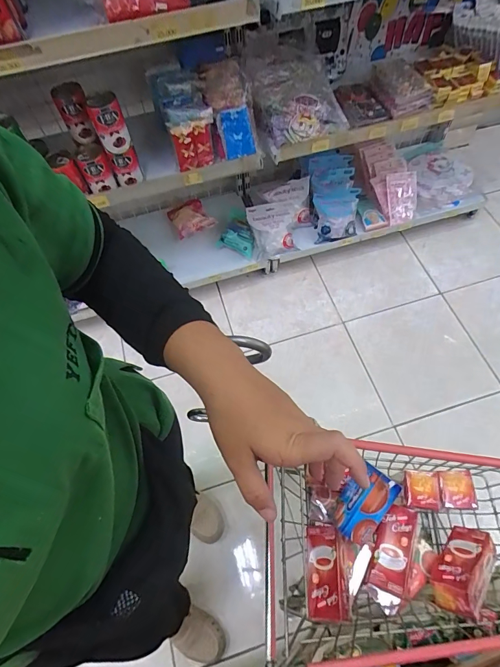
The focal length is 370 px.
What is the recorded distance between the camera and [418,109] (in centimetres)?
109.6

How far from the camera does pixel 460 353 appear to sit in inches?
50.36

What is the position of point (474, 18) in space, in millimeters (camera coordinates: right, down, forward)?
(731, -1026, 1198)

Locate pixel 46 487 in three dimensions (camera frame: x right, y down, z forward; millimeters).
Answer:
(-119, 90, 215)

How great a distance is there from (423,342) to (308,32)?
3.378 ft

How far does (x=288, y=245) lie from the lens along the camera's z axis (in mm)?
1349

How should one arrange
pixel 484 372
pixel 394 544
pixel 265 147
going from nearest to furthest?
pixel 394 544, pixel 265 147, pixel 484 372

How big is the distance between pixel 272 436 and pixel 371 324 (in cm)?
117.7

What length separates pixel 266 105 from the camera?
1.066 meters

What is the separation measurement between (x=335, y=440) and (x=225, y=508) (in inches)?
37.13

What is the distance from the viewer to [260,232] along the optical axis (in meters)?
1.351

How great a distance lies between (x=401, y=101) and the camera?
1.078m

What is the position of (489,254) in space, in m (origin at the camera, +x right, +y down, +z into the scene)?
(0.966, -0.320, 1.485)

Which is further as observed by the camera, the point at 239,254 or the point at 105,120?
the point at 239,254

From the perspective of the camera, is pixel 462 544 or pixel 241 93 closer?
pixel 462 544

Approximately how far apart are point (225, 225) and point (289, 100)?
48.4cm

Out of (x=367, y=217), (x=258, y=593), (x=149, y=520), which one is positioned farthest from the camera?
(x=367, y=217)

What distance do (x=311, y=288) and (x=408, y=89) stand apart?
679 mm

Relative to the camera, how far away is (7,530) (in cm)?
19.9

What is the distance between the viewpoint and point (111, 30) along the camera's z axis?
717mm

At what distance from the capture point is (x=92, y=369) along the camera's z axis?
26.7cm

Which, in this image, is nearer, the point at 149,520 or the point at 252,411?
the point at 252,411

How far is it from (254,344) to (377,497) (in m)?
0.495
